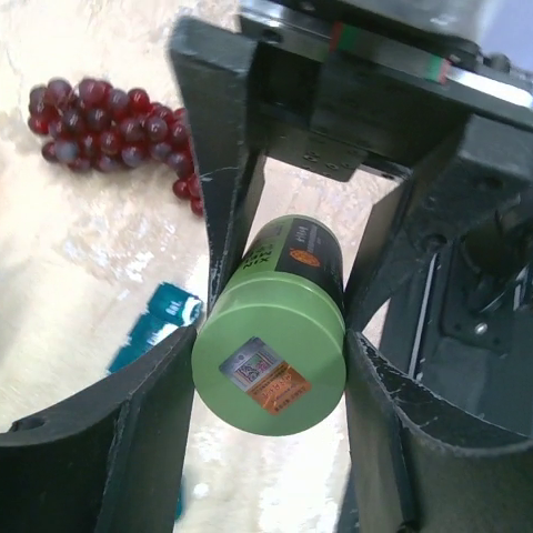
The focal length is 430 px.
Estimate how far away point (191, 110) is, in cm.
12.3
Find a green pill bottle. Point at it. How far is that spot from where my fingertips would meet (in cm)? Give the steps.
Where the fingertips would meet: at (270, 341), depth ≈ 14.8 cm
Green pill bottle: at (269, 369), depth ≈ 13.5 cm
Ahead = object depth − fingertip depth = 13.5 − 14.8 = -1.3 cm
Right of the fingertips ≈ 0.0 cm
Down from the fingertips ≈ 0.6 cm
Straight-line distance = √(ahead² + right² + down²) = √((-1.3)² + 0.0² + 0.6²) = 1.4 cm
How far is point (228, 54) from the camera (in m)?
0.105
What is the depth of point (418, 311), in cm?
41.7
